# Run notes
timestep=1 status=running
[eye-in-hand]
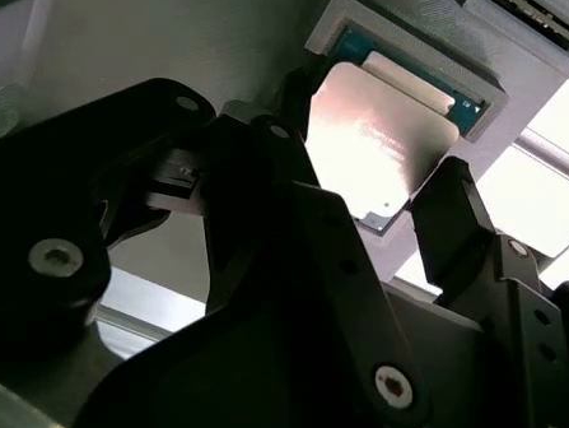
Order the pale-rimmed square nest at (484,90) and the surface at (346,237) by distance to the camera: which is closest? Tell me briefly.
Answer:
I'd say the surface at (346,237).
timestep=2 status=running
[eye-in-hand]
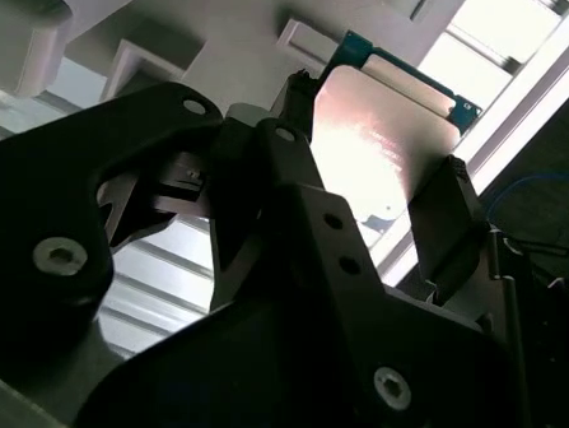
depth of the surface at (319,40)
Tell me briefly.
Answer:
Approximately 10.1 inches.
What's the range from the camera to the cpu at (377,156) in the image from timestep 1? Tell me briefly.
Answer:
Estimated at 5.7 inches.
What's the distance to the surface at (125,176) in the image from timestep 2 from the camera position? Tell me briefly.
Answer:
Looks like 3.7 inches.
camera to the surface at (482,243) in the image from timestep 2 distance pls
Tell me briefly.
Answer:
It's roughly 4.8 inches from the lens.
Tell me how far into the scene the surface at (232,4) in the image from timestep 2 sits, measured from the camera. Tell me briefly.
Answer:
It's about 10.2 inches away.
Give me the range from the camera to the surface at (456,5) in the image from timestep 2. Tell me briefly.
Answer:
9.7 inches or so.
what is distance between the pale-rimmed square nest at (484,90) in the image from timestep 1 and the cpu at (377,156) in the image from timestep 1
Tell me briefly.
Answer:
Close to 1.4 inches.
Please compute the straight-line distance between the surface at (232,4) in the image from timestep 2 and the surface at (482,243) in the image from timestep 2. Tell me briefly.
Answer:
Somewhere around 7.7 inches.
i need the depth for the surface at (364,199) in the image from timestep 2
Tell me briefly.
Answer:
Approximately 6.2 inches.
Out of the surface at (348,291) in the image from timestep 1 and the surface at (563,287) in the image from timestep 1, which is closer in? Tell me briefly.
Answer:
The surface at (348,291) in the image from timestep 1.
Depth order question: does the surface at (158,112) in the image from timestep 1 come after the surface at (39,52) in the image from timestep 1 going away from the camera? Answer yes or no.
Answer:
no
